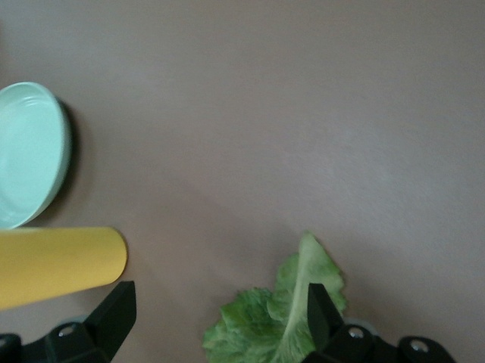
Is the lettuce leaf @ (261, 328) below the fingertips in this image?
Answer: yes
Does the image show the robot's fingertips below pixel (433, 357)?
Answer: no
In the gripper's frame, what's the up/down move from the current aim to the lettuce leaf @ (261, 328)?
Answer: 7.3 centimetres down
